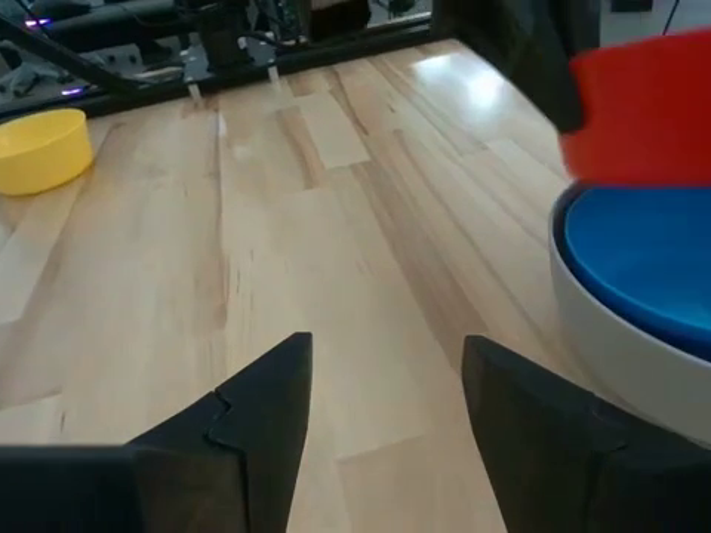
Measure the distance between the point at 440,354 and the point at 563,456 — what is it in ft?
0.59

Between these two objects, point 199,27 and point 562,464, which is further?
point 199,27

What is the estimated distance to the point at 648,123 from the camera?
6.13 inches

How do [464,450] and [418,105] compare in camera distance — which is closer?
[464,450]

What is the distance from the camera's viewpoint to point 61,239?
386mm

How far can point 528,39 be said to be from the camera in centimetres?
17.5

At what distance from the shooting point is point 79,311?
30.9cm

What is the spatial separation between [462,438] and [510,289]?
99 mm

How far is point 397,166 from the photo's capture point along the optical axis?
402mm

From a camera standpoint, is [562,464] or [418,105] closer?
[562,464]

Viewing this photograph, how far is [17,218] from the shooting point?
1.393ft

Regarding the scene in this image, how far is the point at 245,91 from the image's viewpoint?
2.013 feet

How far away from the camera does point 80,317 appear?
1.001ft

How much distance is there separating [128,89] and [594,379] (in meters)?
0.64

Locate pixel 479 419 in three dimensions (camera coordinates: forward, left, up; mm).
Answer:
(94, -24, -30)

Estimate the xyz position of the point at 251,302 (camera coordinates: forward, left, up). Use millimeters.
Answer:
(294, 64, -22)

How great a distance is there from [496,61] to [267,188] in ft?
0.80

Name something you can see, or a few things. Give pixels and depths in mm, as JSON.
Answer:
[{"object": "grey bowl", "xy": [652, 369], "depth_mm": 169}, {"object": "blue bowl", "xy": [696, 274], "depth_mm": 236}]
